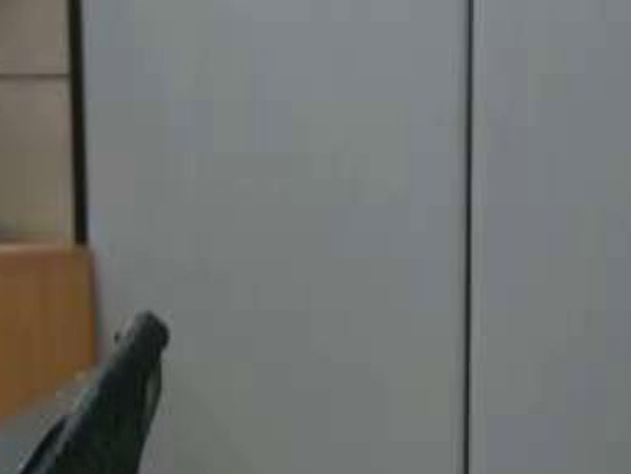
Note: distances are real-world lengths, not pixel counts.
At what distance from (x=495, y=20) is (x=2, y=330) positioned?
683mm

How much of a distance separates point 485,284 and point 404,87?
23.2cm

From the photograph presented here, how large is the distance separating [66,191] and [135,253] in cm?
11.8

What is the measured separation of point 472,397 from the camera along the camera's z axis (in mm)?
1105

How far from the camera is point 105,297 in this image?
47.92 inches

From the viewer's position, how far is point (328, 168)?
1147 millimetres

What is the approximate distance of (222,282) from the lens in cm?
118.1

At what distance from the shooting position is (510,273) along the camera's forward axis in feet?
3.583

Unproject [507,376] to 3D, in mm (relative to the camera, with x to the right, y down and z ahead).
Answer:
(269, 146, 1094)

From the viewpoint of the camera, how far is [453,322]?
1111mm

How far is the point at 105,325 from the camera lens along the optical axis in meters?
1.218

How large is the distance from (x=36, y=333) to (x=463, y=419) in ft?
1.841

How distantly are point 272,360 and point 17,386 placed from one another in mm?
329

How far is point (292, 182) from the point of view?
1.159 m

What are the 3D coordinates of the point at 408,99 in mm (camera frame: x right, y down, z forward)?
(132, -140, 1123)

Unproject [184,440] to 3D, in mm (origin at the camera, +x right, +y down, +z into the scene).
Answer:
(-187, 224, 1194)

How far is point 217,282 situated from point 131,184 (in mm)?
158

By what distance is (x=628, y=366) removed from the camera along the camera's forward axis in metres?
1.056
